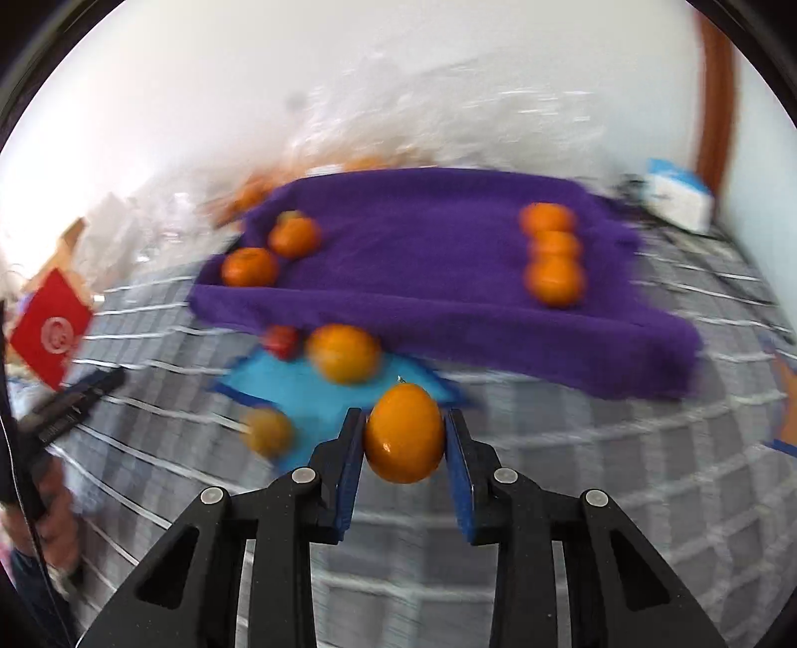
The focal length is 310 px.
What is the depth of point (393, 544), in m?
0.112
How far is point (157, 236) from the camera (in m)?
0.301
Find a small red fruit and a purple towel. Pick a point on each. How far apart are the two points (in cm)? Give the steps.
Small red fruit: pixel (280, 340), depth ≈ 17.9 cm
Purple towel: pixel (422, 259), depth ≈ 23.2 cm
Gap across the image ≈ 10.9 cm
Depth gap = 23.2 - 17.9 = 5.3 cm
Straight-line distance = √(gap across the image² + depth gap²) = √(10.9² + 5.3²) = 12.1 cm
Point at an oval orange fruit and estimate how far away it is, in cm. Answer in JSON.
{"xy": [247, 266], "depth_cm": 21.1}
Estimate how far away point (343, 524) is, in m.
0.068
